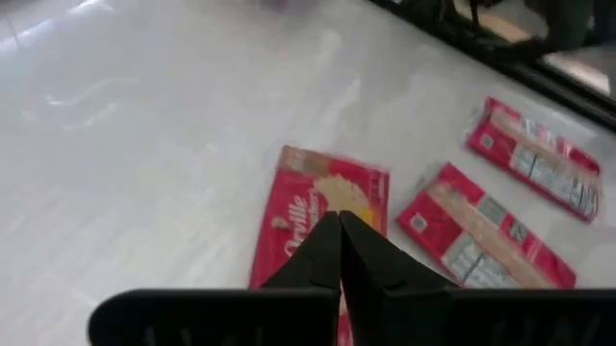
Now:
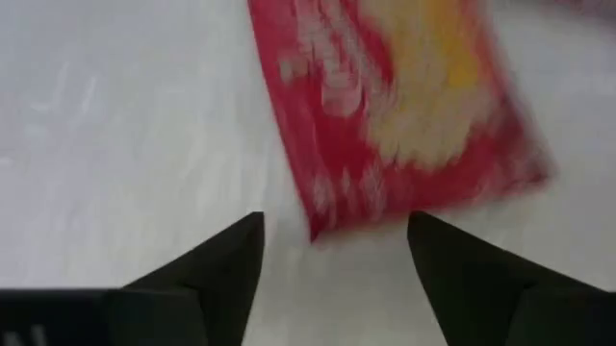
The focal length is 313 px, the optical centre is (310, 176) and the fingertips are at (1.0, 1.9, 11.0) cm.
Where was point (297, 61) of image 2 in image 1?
[283, 221]
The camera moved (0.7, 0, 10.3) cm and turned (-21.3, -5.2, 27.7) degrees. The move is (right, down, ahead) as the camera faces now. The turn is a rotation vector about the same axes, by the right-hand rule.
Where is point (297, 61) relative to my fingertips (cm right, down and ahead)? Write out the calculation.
Same point in image 1: (283, 221)
Lens distortion: small
Without the rotation = (283, 221) rotated by (21.3, 5.2, -27.7) degrees = (307, 108)
Shift in y = 108 - 61 = 47 px
Pixels from centre = 108 - 176 = -68 px
Depth = (focal length * move down - pixels from centre * move ahead) / shift = (313 * 0 - (-68) * 10.3) / 47 = (0 - (-700.4)) / 47 = 700.4 / 47 = 14.9 cm
Right of the camera = (x - centre x) * depth / focal length = (297 - 310) * 14.9 / 313 = -0.6 cm
Down from the camera = (y - centre y) * depth / focal length = (61 - 176) * 14.9 / 313 = -5.5 cm
From the fingertips = (right, down, depth) - fingertips = (-0.6, -5.5, 14.9) - (1.0, 1.9, 11.0) = (-1.6, -7.4, 3.9) cm
Is that point where the fingertips would close? no
